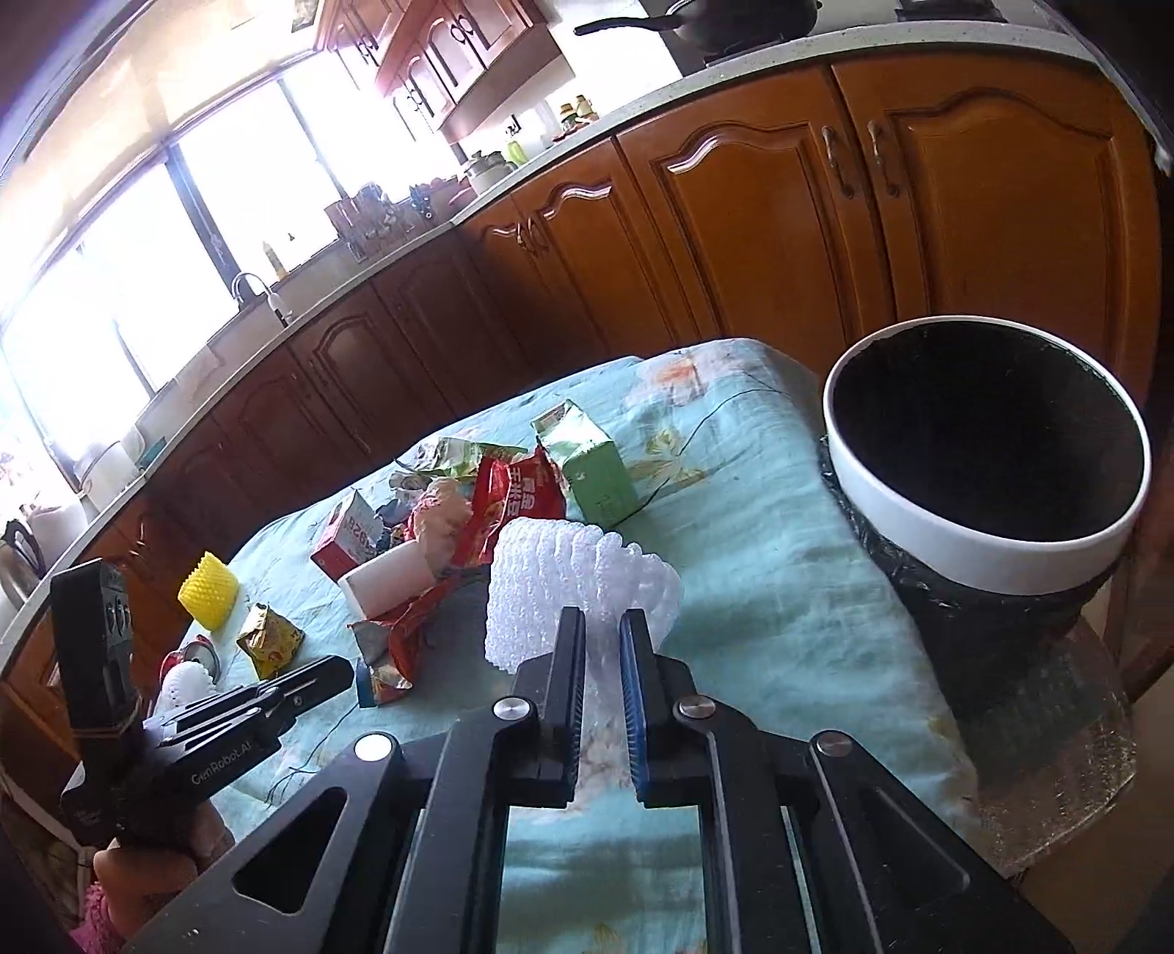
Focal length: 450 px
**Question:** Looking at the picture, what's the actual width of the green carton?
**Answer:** 35 mm.

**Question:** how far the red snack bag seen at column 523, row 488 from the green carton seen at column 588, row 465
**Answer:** 38 mm.

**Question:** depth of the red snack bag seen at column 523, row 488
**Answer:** 243 mm.

